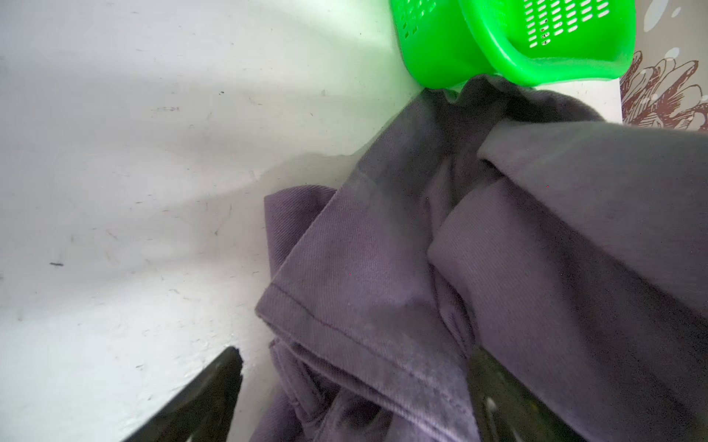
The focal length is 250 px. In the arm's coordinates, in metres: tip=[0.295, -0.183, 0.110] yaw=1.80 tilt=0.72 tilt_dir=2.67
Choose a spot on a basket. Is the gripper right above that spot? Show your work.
Basket: pixel (537, 42)
Going straight down, the gripper lands at: (287, 299)
Gap right in the picture ≈ 0.288 m
Gap up in the picture ≈ 0.257 m
Picture right, in the arm's axes = (cos(yaw), sin(yaw)) = (cos(1.80), sin(1.80)) = (-0.227, 0.974)
Picture up, in the arm's axes = (-sin(yaw), cos(yaw)) = (-0.974, -0.227)
Move = gap right * picture right + gap up * picture up = 0.288 * (-0.227, 0.974) + 0.257 * (-0.974, -0.227) = (-0.316, 0.222) m
Target = tip + move = (0.295, -0.183) + (-0.316, 0.222) = (-0.021, 0.039) m
Distance to move = sqrt((-0.316)^2 + 0.222^2) = 0.386 m
Lined up (within 0.02 m)? 0.386 >= 0.02, so no
